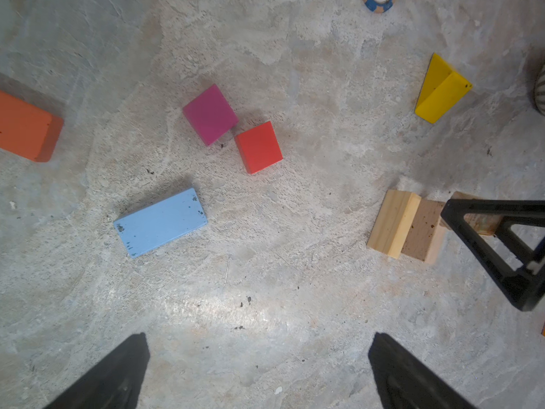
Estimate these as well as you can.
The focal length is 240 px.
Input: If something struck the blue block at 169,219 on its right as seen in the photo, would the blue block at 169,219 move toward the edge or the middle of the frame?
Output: the edge
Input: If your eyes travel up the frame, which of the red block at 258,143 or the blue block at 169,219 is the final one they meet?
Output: the red block
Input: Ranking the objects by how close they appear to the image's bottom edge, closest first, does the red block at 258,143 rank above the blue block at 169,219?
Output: no
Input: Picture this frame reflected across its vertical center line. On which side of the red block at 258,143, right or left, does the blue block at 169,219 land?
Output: right
